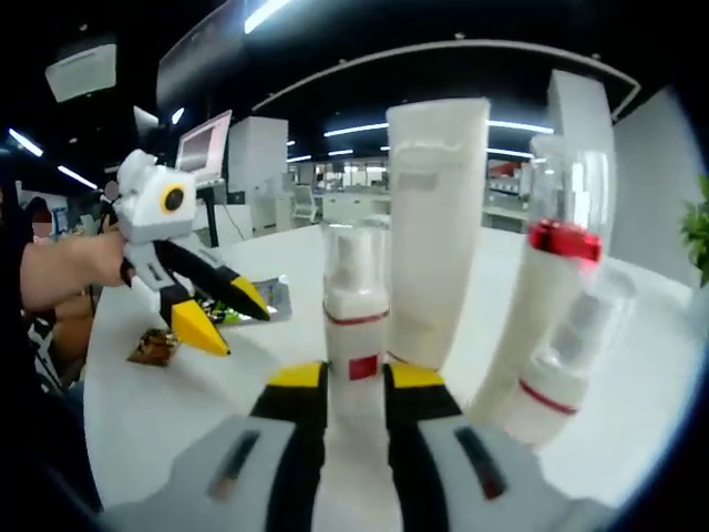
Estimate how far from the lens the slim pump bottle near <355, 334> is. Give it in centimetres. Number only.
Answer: 9.6
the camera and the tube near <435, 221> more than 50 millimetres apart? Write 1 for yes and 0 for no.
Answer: 1
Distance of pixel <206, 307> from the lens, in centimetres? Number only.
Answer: 25.3
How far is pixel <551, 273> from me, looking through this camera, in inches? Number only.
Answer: 2.5
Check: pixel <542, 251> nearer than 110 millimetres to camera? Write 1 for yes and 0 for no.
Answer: 1
